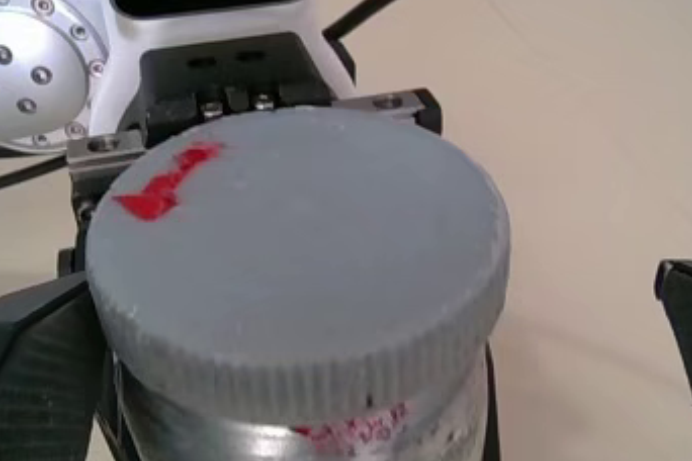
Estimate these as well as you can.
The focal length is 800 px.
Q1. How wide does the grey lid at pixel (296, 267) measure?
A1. Approx. 5 centimeters

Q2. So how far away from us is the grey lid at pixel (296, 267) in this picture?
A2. Approx. 8 centimeters

